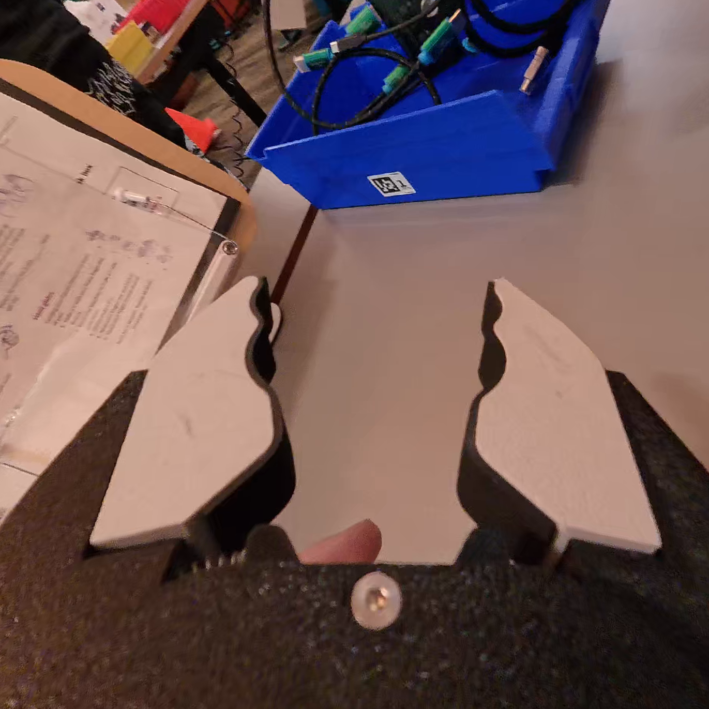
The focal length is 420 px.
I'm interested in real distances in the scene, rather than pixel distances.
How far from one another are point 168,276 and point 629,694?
13.60 inches

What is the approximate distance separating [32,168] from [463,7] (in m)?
0.349

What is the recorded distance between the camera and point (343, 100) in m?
0.473

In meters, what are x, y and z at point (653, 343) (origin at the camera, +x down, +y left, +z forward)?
(-0.007, -0.170, 0.226)

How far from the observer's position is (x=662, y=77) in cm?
28.9

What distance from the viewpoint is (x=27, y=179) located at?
30.5cm

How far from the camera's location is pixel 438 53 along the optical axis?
337 millimetres

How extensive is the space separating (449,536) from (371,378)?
12.9cm

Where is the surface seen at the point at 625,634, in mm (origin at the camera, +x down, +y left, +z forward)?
(31, -30, 48)

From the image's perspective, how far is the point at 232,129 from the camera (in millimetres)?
3026

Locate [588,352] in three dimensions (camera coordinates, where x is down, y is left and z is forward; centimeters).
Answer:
(-0.1, -5.3, 9.1)

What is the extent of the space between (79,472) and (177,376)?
2.4 cm

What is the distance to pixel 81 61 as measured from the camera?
106.5cm

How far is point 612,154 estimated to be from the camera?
288mm

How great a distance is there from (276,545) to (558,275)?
276 mm

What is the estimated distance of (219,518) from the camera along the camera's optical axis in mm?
67

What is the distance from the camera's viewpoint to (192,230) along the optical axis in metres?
0.343

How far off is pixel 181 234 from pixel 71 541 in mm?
319
